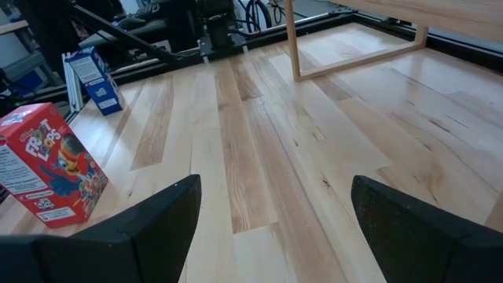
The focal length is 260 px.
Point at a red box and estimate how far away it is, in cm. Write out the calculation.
Pixel: (53, 177)
Edge pixels: (5, 115), (83, 221)
Size in pixels = sqrt((83 - 5)^2 + (221 - 115)^2) = 132 px
Real size: about 13.5 cm
Depth = focal length * real size / size in pixels = 260 * 13.5 / 132 = 26.6 cm
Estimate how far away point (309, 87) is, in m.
0.448
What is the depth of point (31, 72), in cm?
245.7
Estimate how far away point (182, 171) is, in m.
0.336
